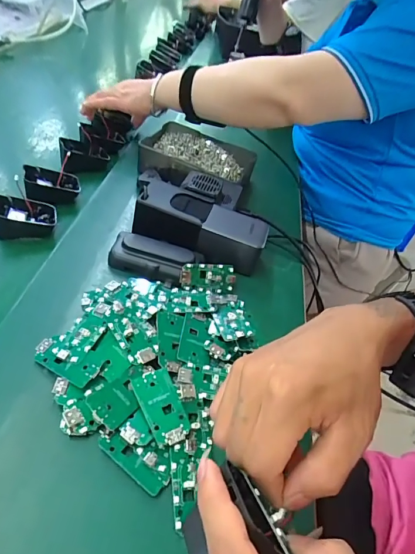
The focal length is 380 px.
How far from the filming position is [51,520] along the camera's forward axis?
25.9 cm

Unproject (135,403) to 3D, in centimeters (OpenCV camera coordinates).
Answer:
(-5.9, 10.3, 31.3)

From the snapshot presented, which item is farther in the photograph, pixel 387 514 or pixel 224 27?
pixel 224 27

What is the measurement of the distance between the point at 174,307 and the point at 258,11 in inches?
26.22

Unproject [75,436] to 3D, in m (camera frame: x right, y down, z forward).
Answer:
(-0.103, 0.124, 0.297)

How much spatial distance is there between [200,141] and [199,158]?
38 millimetres

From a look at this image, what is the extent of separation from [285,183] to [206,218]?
25.3cm

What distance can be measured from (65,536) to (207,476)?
134 mm

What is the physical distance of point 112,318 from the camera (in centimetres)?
35.5

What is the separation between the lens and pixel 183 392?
0.322 metres

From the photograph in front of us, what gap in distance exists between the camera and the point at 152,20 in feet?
6.739

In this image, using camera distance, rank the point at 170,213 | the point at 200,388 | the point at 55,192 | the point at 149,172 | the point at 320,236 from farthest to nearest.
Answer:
the point at 320,236, the point at 149,172, the point at 55,192, the point at 170,213, the point at 200,388

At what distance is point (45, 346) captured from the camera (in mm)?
338

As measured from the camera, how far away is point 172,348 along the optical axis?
0.358m

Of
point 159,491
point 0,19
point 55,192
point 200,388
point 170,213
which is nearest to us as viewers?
point 159,491

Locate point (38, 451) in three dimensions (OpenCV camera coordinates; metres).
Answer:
(-0.127, 0.131, 0.287)

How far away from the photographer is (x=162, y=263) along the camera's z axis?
0.426m

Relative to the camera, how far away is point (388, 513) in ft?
1.181

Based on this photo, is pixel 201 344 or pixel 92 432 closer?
pixel 92 432

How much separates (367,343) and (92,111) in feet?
1.836

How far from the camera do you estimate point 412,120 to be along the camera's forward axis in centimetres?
59.2

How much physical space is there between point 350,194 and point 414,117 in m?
0.154

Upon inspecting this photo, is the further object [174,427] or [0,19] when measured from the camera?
[0,19]
